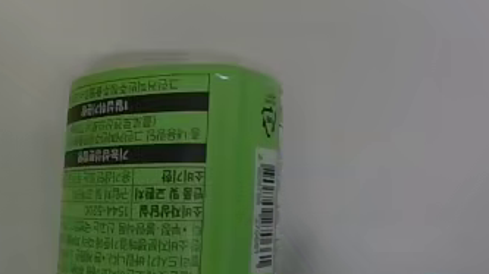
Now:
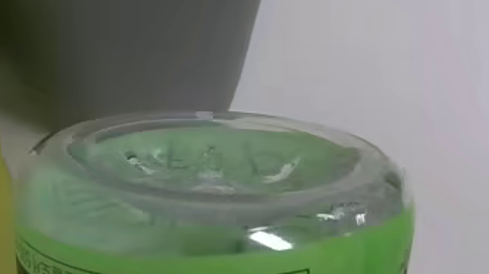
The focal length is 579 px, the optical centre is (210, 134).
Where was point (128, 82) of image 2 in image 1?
out of view
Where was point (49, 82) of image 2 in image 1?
out of view
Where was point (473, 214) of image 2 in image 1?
out of view
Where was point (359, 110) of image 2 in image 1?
out of view
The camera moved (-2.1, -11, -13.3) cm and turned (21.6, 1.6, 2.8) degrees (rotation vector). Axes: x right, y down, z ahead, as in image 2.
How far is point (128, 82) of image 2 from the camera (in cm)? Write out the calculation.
Same point in image 1: out of view, so can't triangulate
Depth by eye ≈ 31.4 cm
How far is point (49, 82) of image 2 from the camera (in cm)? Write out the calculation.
Same point in image 1: out of view, so can't triangulate
Depth by eye ≈ 32.5 cm
